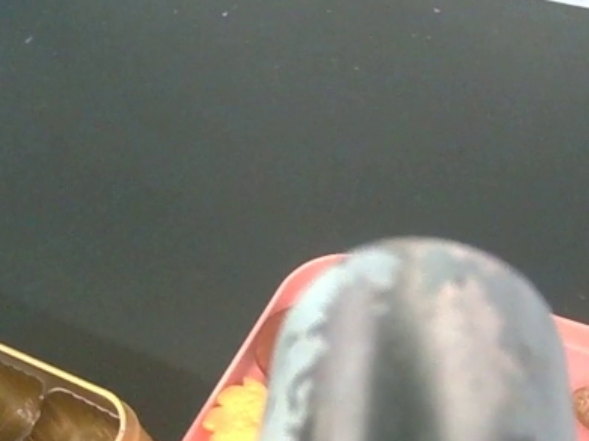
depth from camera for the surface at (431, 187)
38.9 cm.
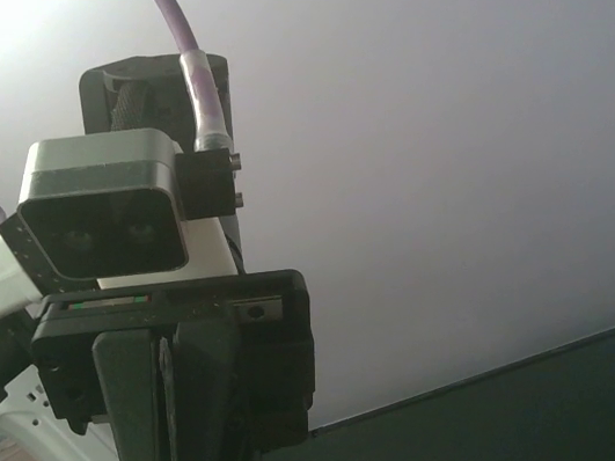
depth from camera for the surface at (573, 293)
77.3 cm.
